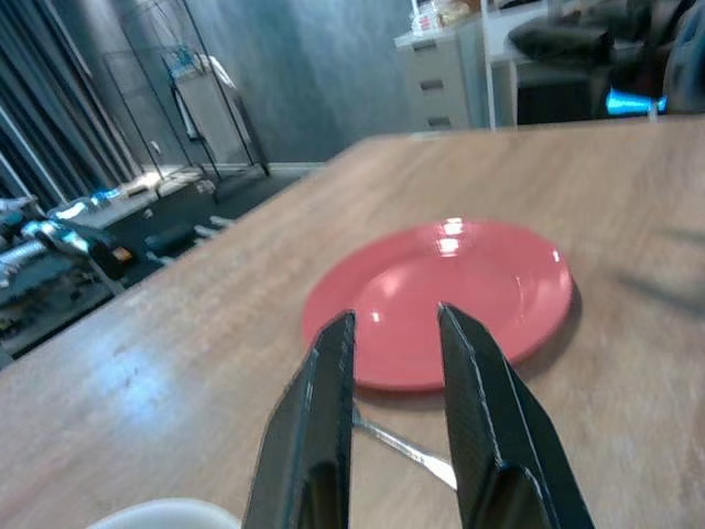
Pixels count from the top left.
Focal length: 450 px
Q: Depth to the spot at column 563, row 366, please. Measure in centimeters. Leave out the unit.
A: 26.8
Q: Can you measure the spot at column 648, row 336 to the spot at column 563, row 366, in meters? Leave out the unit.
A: 0.054
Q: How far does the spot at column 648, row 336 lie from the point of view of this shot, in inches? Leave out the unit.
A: 10.5
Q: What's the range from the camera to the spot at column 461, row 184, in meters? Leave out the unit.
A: 0.557
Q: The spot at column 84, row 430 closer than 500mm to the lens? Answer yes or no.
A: Yes.
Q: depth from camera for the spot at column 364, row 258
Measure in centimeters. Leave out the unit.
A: 43.1
